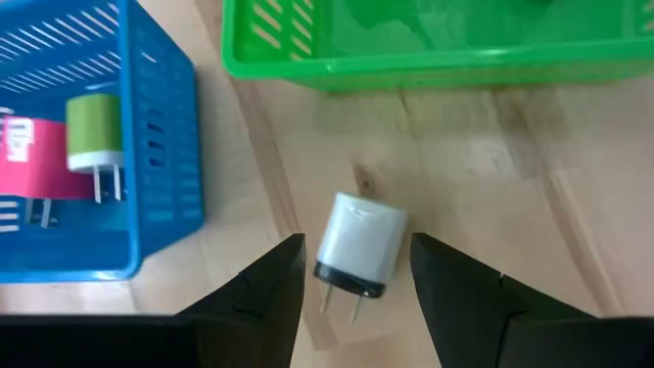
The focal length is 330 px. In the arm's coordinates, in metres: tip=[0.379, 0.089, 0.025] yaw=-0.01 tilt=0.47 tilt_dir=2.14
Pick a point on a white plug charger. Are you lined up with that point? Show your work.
White plug charger: pixel (360, 251)
Going straight down, the gripper lands at: (364, 242)
Offset right in the picture ≈ -0.001 m
Offset up in the picture ≈ -0.004 m
Picture right, in the arm's axes = (cos(yaw), sin(yaw)) = (cos(-0.01), sin(-0.01)) = (1.000, -0.010)
Picture up, in the arm's axes = (-sin(yaw), cos(yaw)) = (0.010, 1.000)
Move = offset right * picture right + offset up * picture up = -0.001 * (1.000, -0.010) + (-0.004) * (0.010, 1.000) = (-0.001, -0.004) m
Target = tip + move = (0.379, 0.089) + (-0.001, -0.004) = (0.378, 0.085) m
Distance to move = sqrt((-0.001)^2 + (-0.004)^2) = 0.004 m
Lined up (within 0.02 m)? 0.004 < 0.02, so yes
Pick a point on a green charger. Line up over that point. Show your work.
Green charger: pixel (93, 134)
Going straight down, the gripper lands at: (364, 242)
Offset right in the picture ≈ -0.122 m
Offset up in the picture ≈ 0.045 m
Picture right, in the arm's axes = (cos(yaw), sin(yaw)) = (cos(-0.01), sin(-0.01)) = (1.000, -0.010)
Picture up, in the arm's axes = (-sin(yaw), cos(yaw)) = (0.010, 1.000)
Move = offset right * picture right + offset up * picture up = -0.122 * (1.000, -0.010) + 0.045 * (0.010, 1.000) = (-0.122, 0.046) m
Target = tip + move = (0.379, 0.089) + (-0.122, 0.046) = (0.257, 0.135) m
Distance to move = sqrt((-0.122)^2 + 0.046^2) = 0.130 m
Lined up before moving (within 0.02 m)? 0.130 >= 0.02, so no
